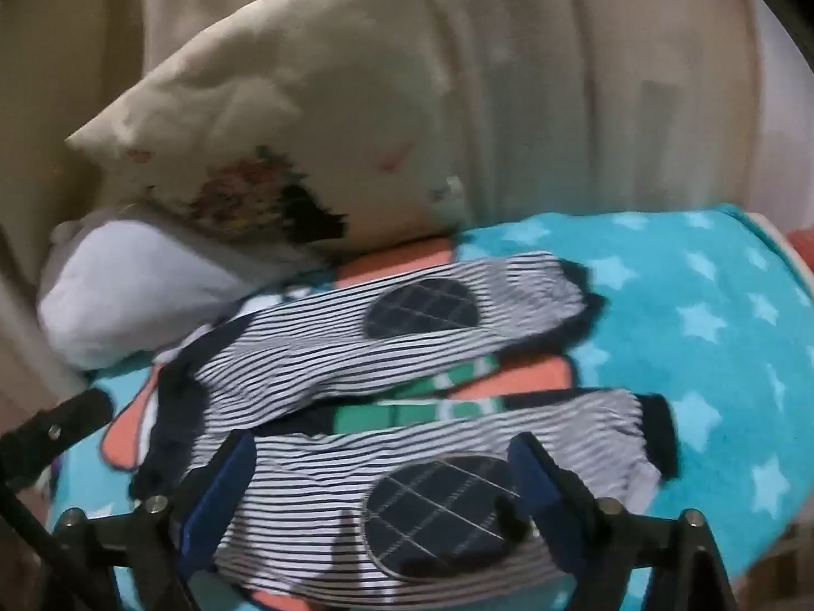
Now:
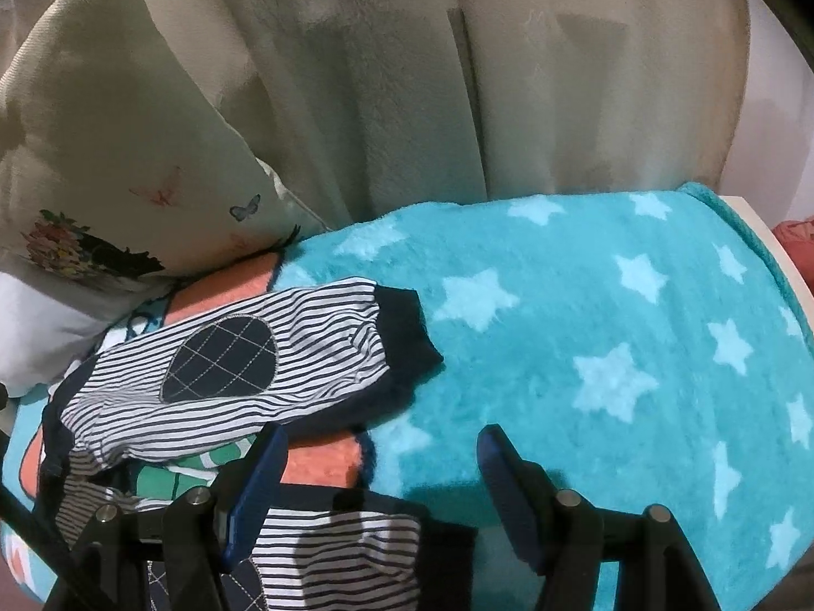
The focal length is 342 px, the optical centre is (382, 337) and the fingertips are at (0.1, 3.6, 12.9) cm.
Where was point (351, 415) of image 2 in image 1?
[556, 341]
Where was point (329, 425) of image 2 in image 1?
[540, 349]
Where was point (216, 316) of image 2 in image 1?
[408, 278]
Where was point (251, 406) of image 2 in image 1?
[481, 334]
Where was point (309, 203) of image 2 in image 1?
[468, 202]
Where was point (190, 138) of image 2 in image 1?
[430, 125]
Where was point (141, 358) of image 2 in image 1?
[321, 313]
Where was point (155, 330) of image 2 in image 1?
[329, 291]
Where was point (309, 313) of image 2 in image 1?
[504, 274]
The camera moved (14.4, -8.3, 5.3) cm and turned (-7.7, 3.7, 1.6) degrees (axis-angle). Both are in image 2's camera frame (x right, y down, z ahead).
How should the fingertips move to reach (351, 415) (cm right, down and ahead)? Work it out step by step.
Same point in image 1: (556, 341)
Lens distortion: too large to triangulate
Depth ≈ 19.7 cm
Right of the camera ≈ -1.9 cm
Down from the camera ≈ 4.6 cm
Offset = (right, down, depth) − fingertips = (-1.9, 4.6, 19.7) − (0.1, 3.6, 12.9) = (-2.0, 1.0, 6.8) cm
Between the fingers? no
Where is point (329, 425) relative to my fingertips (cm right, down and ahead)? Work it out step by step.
Same point in image 1: (540, 349)
Lens distortion: too large to triangulate
Depth ≈ 19.8 cm
Right of the camera ≈ -3.2 cm
Down from the camera ≈ 5.3 cm
Offset = (right, down, depth) − fingertips = (-3.2, 5.3, 19.8) − (0.1, 3.6, 12.9) = (-3.3, 1.7, 6.9) cm
Between the fingers? no
